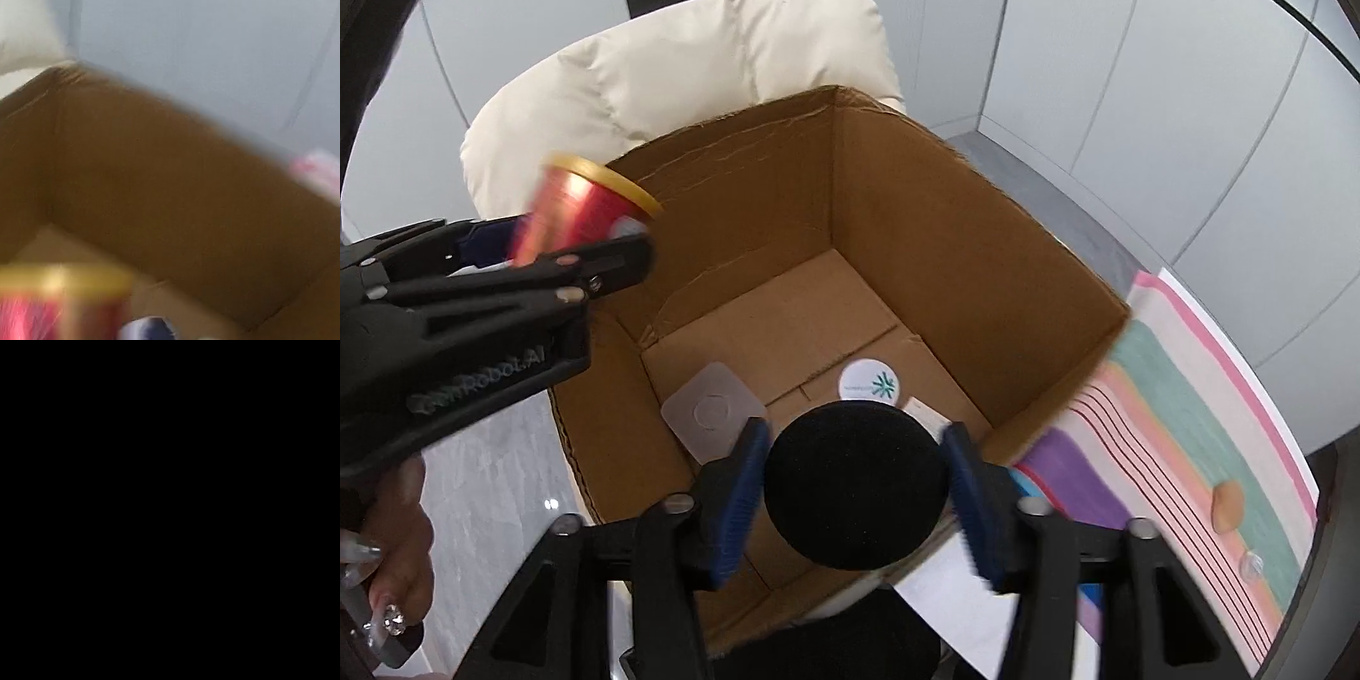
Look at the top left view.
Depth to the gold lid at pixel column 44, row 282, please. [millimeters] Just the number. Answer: 79
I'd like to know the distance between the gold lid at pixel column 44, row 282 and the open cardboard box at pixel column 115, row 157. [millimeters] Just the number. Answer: 268
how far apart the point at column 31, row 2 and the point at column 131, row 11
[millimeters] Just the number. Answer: 1020
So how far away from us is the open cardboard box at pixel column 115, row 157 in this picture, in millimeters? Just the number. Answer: 345
